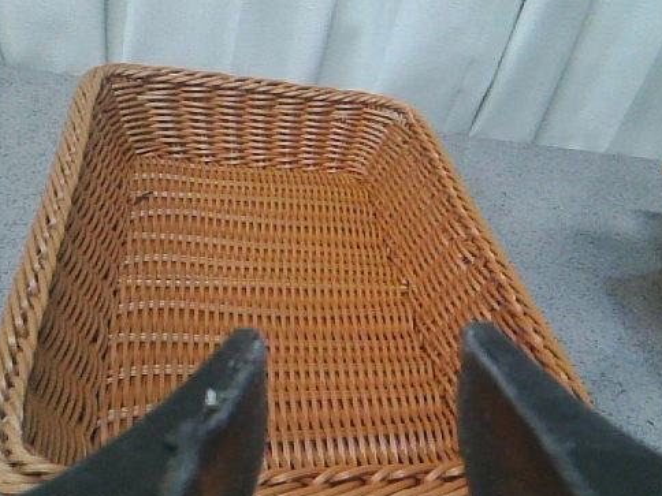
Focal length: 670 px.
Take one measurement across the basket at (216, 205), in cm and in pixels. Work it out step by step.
Actual size ≈ 24.3 cm
Edges: (15, 276), (537, 311)
Size in pixels = √((537 - 15)² + (311 - 276)²) = 523 px
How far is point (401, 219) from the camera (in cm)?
46.2
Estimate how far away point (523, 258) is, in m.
0.517
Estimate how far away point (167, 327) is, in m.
0.350
